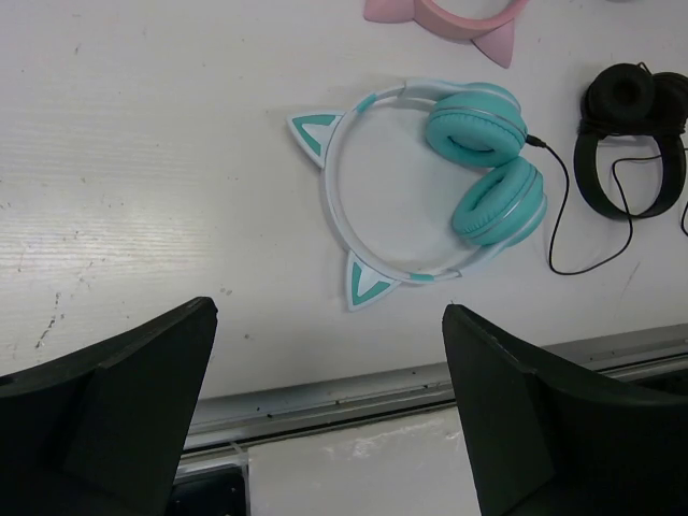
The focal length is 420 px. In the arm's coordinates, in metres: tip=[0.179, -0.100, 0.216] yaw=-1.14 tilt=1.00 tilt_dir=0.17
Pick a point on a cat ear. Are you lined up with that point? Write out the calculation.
Cat ear: pixel (312, 129)
Where the gripper would land, going straight down: (243, 299)
Gap right in the image: about 0.049 m
Gap up in the image: about 0.139 m
Image right, in the arm's axes = (cos(yaw), sin(yaw)) = (cos(-1.14), sin(-1.14)) = (0.418, -0.909)
Image up, in the arm's axes = (-sin(yaw), cos(yaw)) = (0.909, 0.418)
Move = gap right * image right + gap up * image up = 0.049 * (0.418, -0.909) + 0.139 * (0.909, 0.418) = (0.147, 0.014) m
Goal = tip + move = (0.179, -0.100) + (0.147, 0.014) = (0.326, -0.086) m
Length of the move = sqrt(0.147^2 + 0.014^2) = 0.148 m
Lined up (within 0.02 m)? 0.148 >= 0.02, so no
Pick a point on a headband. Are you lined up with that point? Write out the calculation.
Headband: pixel (490, 34)
Where the gripper would land, going straight down: (243, 299)
Gap right in the image: about 0.236 m
Gap up in the image: about 0.267 m
Image right, in the arm's axes = (cos(yaw), sin(yaw)) = (cos(-1.14), sin(-1.14)) = (0.418, -0.909)
Image up, in the arm's axes = (-sin(yaw), cos(yaw)) = (0.909, 0.418)
Move = gap right * image right + gap up * image up = 0.236 * (0.418, -0.909) + 0.267 * (0.909, 0.418) = (0.341, -0.103) m
Goal = tip + move = (0.179, -0.100) + (0.341, -0.103) = (0.520, -0.203) m
Length of the move = sqrt(0.341^2 + (-0.103)^2) = 0.356 m
Lined up (within 0.02 m)? 0.356 >= 0.02, so no
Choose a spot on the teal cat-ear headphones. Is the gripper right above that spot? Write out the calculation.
Teal cat-ear headphones: pixel (476, 126)
Where the gripper would land, going straight down: (243, 299)
Gap right in the image: about 0.179 m
Gap up in the image: about 0.145 m
Image right, in the arm's axes = (cos(yaw), sin(yaw)) = (cos(-1.14), sin(-1.14)) = (0.418, -0.909)
Image up, in the arm's axes = (-sin(yaw), cos(yaw)) = (0.909, 0.418)
Move = gap right * image right + gap up * image up = 0.179 * (0.418, -0.909) + 0.145 * (0.909, 0.418) = (0.207, -0.102) m
Goal = tip + move = (0.179, -0.100) + (0.207, -0.102) = (0.386, -0.202) m
Length of the move = sqrt(0.207^2 + (-0.102)^2) = 0.231 m
Lined up (within 0.02 m)? 0.231 >= 0.02, so no
